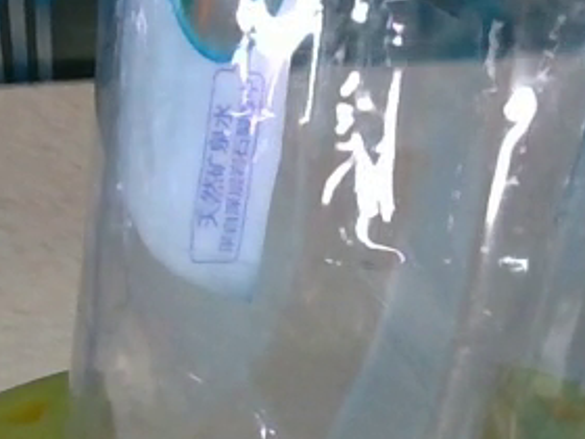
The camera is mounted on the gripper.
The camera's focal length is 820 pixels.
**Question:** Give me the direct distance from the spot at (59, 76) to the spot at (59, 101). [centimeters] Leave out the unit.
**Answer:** 3.2

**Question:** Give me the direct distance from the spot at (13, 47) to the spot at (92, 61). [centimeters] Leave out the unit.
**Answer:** 6.3

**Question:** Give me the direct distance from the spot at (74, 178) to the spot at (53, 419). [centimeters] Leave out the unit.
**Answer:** 51.7

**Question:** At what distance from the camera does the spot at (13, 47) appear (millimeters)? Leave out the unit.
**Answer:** 602

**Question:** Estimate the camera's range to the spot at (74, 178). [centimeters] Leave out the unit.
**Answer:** 57.7

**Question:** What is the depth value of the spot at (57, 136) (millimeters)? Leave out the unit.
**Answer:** 597

